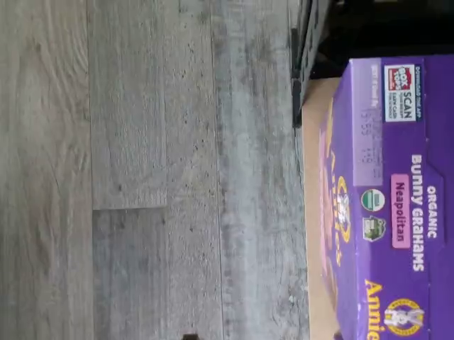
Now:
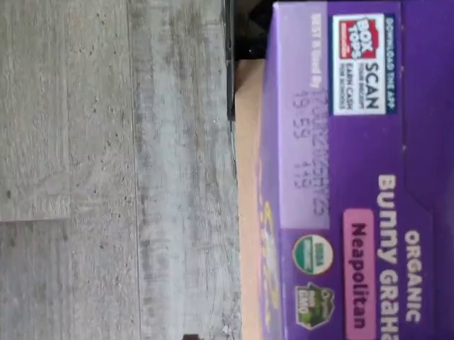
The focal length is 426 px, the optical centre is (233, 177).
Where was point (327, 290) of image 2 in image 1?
[381, 219]
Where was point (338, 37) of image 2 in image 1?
[388, 78]
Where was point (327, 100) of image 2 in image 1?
[381, 113]
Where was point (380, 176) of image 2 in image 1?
[412, 156]
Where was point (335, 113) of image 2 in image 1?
[386, 120]
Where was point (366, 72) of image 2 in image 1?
[404, 97]
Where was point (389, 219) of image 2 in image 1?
[418, 180]
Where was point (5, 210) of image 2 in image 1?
[117, 200]
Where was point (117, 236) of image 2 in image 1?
[203, 221]
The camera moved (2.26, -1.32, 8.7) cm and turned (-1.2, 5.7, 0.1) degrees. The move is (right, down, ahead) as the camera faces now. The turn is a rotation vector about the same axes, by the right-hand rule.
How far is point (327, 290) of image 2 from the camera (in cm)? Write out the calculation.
Match in image 1: (381, 219)
Lens distortion: small
With the camera's turn undone = (381, 219) rotated by (1.2, -5.7, -0.1) degrees = (335, 209)
Disparity in y = 209 - 290 = -81 px
Pixels from centre = 209 - 177 = 32 px
Depth = (focal length × move down - pixels from centre × move ahead) / disparity = (426 × (-1.32) - 32 × 8.7) / (-81) = (-562.32 - 278.4) / (-81) = -840.72 / (-81) = 10.4 cm
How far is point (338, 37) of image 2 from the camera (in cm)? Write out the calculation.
Match in image 1: (388, 78)
Lens distortion: small
With the camera's turn undone = (388, 78) rotated by (1.2, -5.7, -0.1) degrees = (342, 71)
Disparity in y = 71 - 37 = 34 px
Pixels from centre = 71 - 177 = -106 px
Depth = (focal length × move down - pixels from centre × move ahead) / disparity = (426 × (-1.32) - (-106) × 8.7) / 34 = (-562.32 - (-922.2)) / 34 = 359.88 / 34 = 10.6 cm
